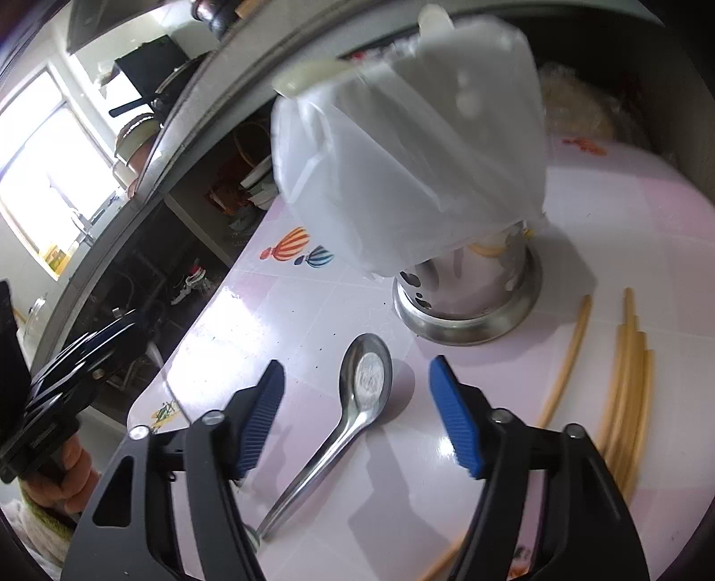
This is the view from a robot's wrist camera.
(1) Point (385, 469) is it farther from camera than point (220, 153)? (yes/no)
Solution: no
(2) Can you tell how far point (485, 190) is from the camera? (Unit: m)
Solution: 0.08
(3) Measure how far point (298, 491) and point (284, 332) are from each other. (Unit: m)
Solution: 0.15
(4) i need the depth for point (323, 470)
(Unit: m)
Solution: 0.16
(5) Looking at this photo, what's the depth of point (544, 165)? (Unit: m)
Solution: 0.09
(6) depth from camera for point (298, 491)
(Unit: m)
Solution: 0.15
